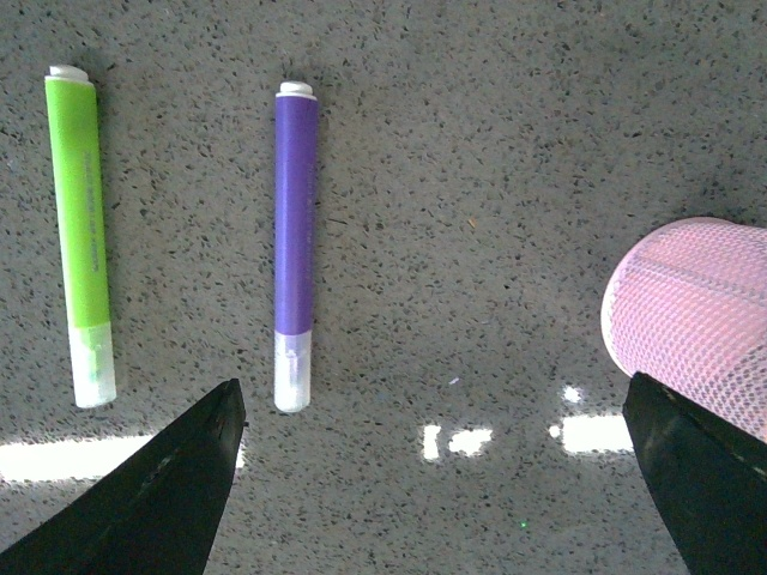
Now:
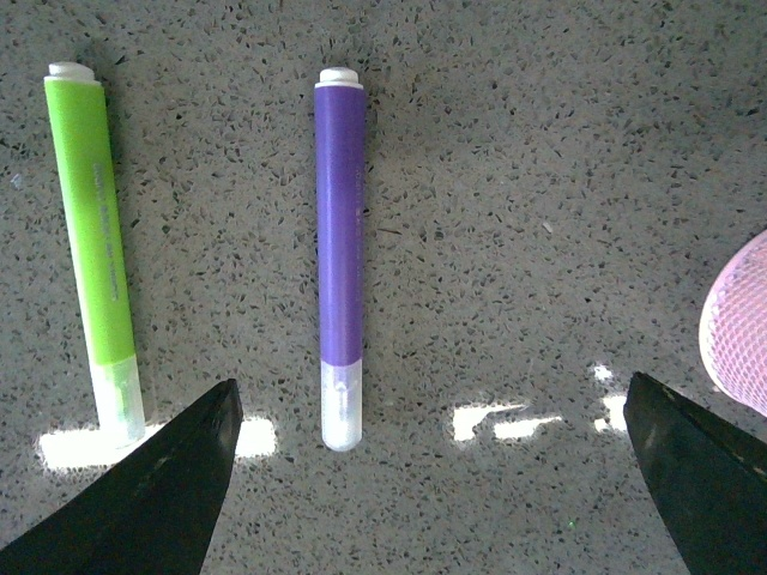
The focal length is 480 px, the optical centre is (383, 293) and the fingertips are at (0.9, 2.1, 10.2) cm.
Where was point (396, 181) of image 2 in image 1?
[343, 179]
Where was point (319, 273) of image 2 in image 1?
[275, 255]
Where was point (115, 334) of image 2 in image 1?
[92, 302]
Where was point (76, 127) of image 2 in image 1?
[69, 120]
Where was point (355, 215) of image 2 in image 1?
[307, 206]
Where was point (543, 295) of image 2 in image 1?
[468, 281]
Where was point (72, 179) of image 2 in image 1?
[63, 165]
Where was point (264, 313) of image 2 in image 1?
[227, 289]
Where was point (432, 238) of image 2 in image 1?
[373, 229]
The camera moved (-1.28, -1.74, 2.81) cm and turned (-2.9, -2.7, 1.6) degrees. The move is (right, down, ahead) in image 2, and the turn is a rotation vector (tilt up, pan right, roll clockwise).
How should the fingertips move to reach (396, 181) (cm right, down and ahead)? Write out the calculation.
In image 1: (343, 179)
Lens distortion: small
With the camera's turn undone = (343, 179) rotated by (2.9, 2.7, -1.6) degrees = (362, 154)
Parallax in x = 362 - 396 = -34 px
Pixels from centre = 362 - 383 = -21 px
Depth = (focal length * move right - pixels from centre * move ahead) / parallax = (480 * (-1.28) - (-21) * 2.81) / (-34) = (-614.4 - (-59.01)) / (-34) = -555.39 / (-34) = 16.3 cm
Right of the camera = (x - centre x) * depth / focal length = (396 - 383) * 16.3 / 480 = 0.4 cm
Down from the camera = (y - centre y) * depth / focal length = (181 - 293) * 16.3 / 480 = -3.8 cm
Offset = (right, down, depth) - fingertips = (0.4, -3.8, 16.3) - (0.9, 2.1, 10.2) = (-0.5, -5.9, 6.1) cm
Between the fingers? no
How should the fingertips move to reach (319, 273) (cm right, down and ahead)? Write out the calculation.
In image 1: (275, 255)
Lens distortion: small
With the camera's turn undone = (275, 255) rotated by (2.9, 2.7, -1.6) degrees = (297, 234)
Parallax in y = 234 - 273 = -39 px
Pixels from centre = 234 - 293 = -59 px
Depth = (focal length * move down - pixels from centre * move ahead) / parallax = (480 * (-1.74) - (-59) * 2.81) / (-39) = (-835.2 - (-165.79)) / (-39) = -669.41 / (-39) = 17.2 cm
Right of the camera = (x - centre x) * depth / focal length = (319 - 383) * 17.2 / 480 = -2.3 cm
Down from the camera = (y - centre y) * depth / focal length = (273 - 293) * 17.2 / 480 = -0.7 cm
Offset = (right, down, depth) - fingertips = (-2.3, -0.7, 17.2) - (0.9, 2.1, 10.2) = (-3.2, -2.8, 7.0) cm
Between the fingers? no
